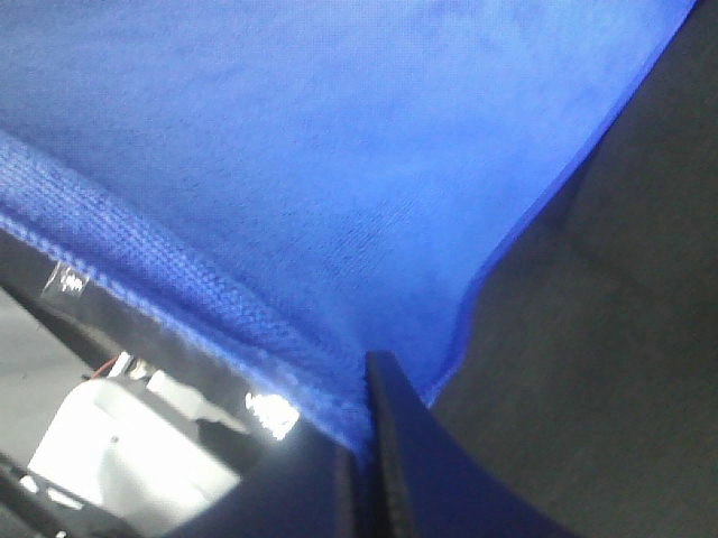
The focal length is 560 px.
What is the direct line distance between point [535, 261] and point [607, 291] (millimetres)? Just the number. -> 48
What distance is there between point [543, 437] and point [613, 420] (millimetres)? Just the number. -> 44
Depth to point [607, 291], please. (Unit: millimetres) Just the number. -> 366
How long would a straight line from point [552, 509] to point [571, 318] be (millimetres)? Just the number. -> 125
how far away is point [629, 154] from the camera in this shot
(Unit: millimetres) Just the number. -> 366
